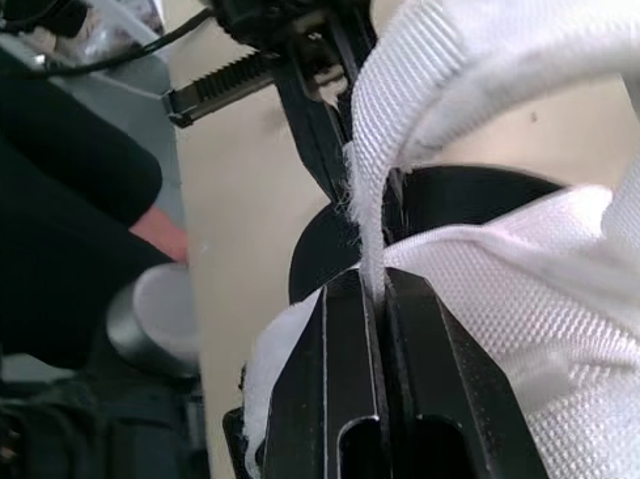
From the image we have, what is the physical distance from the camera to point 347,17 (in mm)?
145

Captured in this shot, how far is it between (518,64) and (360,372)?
0.045 meters

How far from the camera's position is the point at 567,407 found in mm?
77

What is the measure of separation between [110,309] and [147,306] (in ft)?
0.103

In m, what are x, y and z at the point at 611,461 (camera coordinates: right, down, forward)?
(0.043, 0.033, 0.072)

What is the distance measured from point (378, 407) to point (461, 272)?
0.048 metres

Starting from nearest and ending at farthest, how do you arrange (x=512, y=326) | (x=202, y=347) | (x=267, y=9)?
(x=512, y=326)
(x=267, y=9)
(x=202, y=347)

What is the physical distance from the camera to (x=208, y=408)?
0.198 meters

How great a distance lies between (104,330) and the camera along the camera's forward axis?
388 millimetres

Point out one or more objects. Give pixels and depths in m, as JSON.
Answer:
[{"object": "strap", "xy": [494, 24], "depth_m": 0.065}]

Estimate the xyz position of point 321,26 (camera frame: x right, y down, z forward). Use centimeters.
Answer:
(0.0, -6.1, 14.6)

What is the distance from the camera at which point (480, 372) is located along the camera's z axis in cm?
6.7

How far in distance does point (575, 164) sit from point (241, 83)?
0.110m

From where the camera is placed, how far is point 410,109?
0.070m

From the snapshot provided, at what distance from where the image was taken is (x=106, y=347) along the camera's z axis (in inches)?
14.89

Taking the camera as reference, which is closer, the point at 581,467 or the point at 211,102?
the point at 581,467

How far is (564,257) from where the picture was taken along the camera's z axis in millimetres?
104

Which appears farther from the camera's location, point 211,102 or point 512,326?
point 211,102
